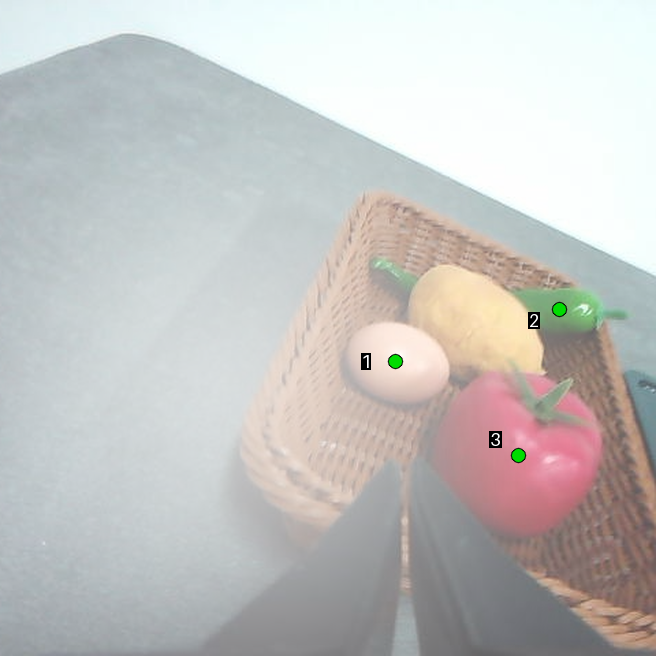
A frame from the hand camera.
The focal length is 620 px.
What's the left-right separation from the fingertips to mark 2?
Right 0.104 m

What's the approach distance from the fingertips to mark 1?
0.198 m

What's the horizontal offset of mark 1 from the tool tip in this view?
Left 0.006 m

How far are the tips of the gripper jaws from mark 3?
0.156 m

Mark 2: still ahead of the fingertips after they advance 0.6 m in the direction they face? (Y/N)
N

